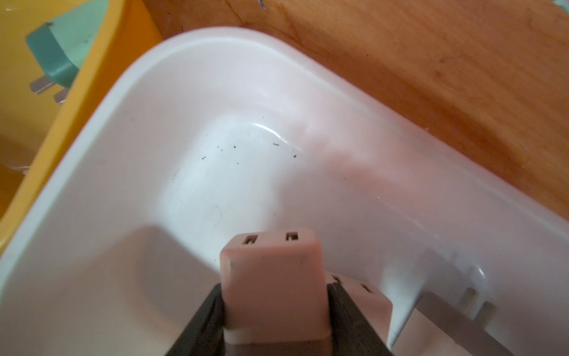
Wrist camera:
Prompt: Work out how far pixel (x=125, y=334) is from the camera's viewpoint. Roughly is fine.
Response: 13 cm.

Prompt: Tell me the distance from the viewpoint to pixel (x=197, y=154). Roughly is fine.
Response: 13 cm.

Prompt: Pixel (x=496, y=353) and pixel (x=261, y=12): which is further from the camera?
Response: Pixel (x=261, y=12).

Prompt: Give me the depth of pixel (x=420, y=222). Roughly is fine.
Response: 14 cm.

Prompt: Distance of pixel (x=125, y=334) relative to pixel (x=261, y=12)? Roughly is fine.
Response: 22 cm.

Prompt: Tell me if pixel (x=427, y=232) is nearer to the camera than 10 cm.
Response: No.

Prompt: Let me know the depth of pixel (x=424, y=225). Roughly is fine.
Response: 14 cm.

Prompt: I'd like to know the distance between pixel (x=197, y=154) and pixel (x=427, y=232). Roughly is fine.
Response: 16 cm.

